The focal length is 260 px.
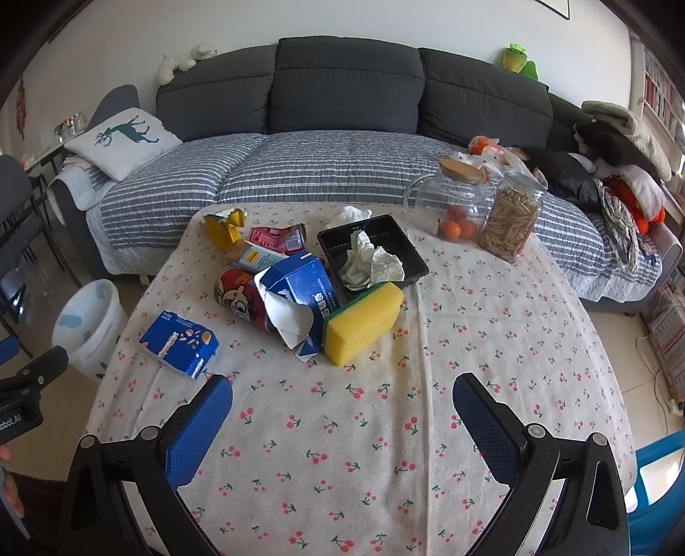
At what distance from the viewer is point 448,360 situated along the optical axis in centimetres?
27.1

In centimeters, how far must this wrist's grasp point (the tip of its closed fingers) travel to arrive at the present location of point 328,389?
13.2

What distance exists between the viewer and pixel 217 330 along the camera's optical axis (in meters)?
0.29

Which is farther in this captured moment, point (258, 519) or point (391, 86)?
point (391, 86)

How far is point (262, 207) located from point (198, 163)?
314mm

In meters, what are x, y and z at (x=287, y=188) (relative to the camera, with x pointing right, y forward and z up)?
(-0.121, 0.515, 0.238)

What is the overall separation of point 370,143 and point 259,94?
521 millimetres

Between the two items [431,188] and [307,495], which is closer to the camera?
[307,495]

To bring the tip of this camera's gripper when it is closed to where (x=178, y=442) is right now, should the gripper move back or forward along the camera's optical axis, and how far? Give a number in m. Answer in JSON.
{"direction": "back", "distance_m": 0.068}

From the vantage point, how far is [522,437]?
0.06 m

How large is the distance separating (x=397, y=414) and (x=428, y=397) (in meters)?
0.04

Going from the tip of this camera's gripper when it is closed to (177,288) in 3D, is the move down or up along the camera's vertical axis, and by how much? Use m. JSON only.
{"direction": "up", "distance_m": 0.056}

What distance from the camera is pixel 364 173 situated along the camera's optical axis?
1.668 ft

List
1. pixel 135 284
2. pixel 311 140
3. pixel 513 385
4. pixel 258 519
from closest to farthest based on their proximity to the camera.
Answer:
1. pixel 258 519
2. pixel 513 385
3. pixel 311 140
4. pixel 135 284

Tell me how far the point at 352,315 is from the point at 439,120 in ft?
3.08

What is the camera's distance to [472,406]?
88 mm

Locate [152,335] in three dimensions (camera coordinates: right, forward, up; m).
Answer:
(-0.226, 0.250, -0.041)

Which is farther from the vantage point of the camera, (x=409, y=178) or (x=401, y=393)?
(x=409, y=178)

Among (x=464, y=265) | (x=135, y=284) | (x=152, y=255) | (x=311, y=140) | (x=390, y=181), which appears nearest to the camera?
(x=464, y=265)

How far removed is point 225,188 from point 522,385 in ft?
2.16

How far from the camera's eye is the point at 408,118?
798 millimetres

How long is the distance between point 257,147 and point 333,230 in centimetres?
62.6

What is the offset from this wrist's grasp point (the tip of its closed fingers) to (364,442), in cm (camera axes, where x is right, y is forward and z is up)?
(1.7, 8.4, -9.1)

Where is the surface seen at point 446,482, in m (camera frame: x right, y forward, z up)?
(0.090, 0.180, -0.160)

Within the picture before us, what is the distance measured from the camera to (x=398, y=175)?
0.51m

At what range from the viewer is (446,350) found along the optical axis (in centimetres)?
28.0

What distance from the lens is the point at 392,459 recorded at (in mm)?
201
